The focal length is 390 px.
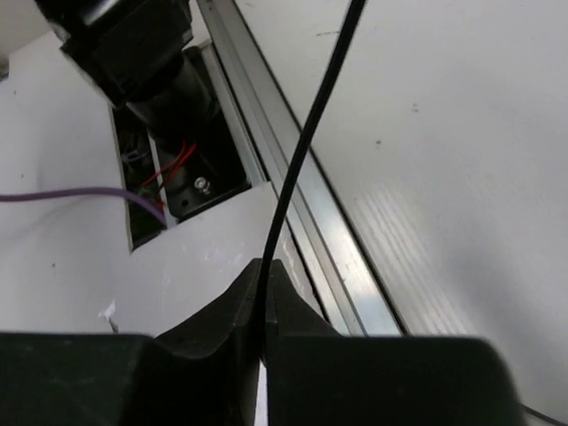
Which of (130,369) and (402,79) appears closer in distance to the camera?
(130,369)

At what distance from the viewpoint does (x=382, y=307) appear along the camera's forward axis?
0.243m

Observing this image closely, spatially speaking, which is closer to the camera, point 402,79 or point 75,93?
point 402,79

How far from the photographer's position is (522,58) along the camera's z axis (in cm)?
29.3

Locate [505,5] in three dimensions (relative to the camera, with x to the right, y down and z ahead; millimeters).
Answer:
(181, -170, 322)

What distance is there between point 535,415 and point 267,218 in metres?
0.195

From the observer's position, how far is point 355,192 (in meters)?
0.285

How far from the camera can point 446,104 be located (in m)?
0.295

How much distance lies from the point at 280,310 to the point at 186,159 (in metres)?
0.275

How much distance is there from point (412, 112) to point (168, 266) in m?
0.220

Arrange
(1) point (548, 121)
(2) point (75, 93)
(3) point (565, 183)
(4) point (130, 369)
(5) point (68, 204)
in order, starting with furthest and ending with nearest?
(2) point (75, 93) > (5) point (68, 204) > (1) point (548, 121) > (3) point (565, 183) > (4) point (130, 369)

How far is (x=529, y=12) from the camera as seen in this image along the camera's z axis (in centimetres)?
31.1

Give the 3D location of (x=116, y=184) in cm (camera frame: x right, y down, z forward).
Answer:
(-15.5, -2.6, 36.3)

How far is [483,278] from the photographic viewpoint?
0.757ft

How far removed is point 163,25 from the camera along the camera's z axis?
0.257 m

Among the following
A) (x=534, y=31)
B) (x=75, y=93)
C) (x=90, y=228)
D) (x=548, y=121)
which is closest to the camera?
(x=548, y=121)

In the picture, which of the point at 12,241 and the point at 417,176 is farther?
the point at 12,241

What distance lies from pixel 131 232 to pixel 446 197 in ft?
0.818

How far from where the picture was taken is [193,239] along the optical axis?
0.995 ft

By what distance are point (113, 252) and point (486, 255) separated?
0.914 ft

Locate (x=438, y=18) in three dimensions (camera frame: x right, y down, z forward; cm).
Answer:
(13.3, -16.7, 33.8)

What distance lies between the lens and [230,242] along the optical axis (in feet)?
0.956

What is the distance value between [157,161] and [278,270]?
0.860ft
